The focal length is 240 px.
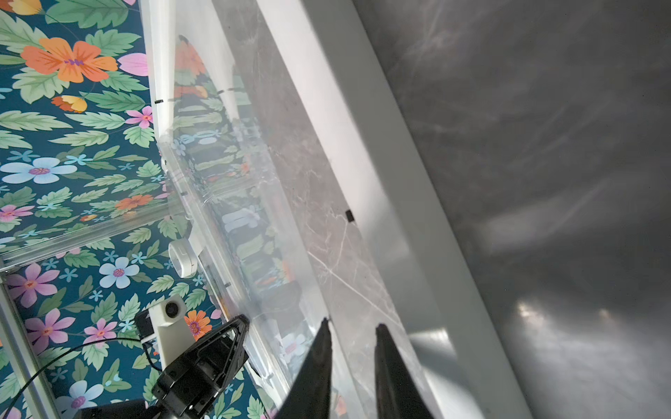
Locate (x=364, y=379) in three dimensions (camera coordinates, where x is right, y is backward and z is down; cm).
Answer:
(1.0, -17.8, 12.6)

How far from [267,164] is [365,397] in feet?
0.62

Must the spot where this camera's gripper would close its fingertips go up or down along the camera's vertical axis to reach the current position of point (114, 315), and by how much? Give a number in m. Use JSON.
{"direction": "down", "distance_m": 0.261}

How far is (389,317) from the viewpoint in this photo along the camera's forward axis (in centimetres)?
13.1

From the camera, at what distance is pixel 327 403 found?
0.08 m

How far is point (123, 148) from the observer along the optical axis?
0.48 m

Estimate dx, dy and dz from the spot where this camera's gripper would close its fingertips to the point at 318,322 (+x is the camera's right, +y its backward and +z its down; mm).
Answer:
(-27, -108, 47)

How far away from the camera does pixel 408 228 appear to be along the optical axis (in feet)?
0.24

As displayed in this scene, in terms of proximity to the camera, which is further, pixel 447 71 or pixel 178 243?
pixel 178 243

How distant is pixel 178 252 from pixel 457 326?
76.9cm

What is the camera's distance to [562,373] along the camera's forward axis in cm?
7.6

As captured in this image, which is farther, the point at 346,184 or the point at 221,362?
the point at 221,362

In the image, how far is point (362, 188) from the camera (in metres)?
0.08

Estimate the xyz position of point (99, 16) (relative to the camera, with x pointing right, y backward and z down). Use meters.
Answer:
(-0.304, -0.282, -0.211)

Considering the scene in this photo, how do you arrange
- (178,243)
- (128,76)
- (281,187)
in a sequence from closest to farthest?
1. (281,187)
2. (128,76)
3. (178,243)

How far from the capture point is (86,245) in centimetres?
70.2

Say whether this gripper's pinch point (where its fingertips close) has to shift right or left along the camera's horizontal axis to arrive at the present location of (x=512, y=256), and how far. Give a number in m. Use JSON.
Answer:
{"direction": "right", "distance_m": 0.053}

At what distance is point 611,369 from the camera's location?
0.07 metres

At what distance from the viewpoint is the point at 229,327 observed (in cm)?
31.3

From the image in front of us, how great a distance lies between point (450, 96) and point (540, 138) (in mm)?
27

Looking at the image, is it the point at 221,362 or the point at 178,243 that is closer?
the point at 221,362

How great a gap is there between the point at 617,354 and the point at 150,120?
0.64 meters

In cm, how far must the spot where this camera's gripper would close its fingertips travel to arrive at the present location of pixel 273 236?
13.6

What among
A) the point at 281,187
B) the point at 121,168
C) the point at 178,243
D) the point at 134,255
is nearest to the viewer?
the point at 281,187

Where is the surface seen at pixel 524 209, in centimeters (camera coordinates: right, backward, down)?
(5.1, -6.9, 0.2)

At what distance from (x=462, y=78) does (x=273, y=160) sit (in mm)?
129

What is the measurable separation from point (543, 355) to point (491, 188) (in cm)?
5.7
